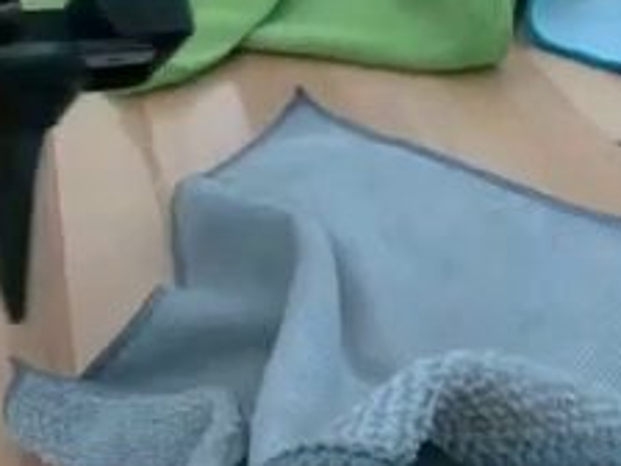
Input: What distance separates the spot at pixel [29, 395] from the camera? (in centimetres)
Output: 28.8 centimetres.
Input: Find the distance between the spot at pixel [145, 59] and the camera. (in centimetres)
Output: 30.3 centimetres.
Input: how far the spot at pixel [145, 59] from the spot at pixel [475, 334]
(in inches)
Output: 5.6 inches.
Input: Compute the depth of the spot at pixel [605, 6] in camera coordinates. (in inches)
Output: 18.6 inches.
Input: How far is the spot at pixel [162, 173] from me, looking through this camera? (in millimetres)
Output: 405 millimetres.
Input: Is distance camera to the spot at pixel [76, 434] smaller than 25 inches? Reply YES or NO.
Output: YES.
